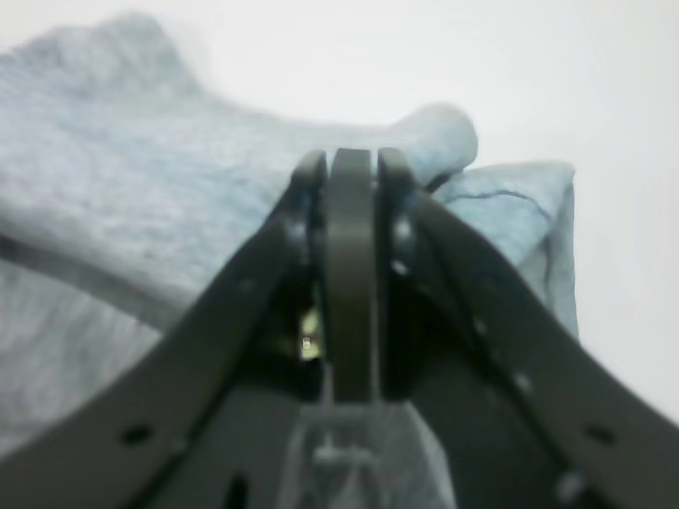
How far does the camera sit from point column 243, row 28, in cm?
24.2 cm
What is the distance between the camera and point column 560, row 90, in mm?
227 mm
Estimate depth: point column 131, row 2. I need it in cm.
24.7 cm
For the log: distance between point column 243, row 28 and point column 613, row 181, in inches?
6.3 in
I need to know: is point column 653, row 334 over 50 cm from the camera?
no
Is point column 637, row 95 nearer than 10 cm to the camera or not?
no
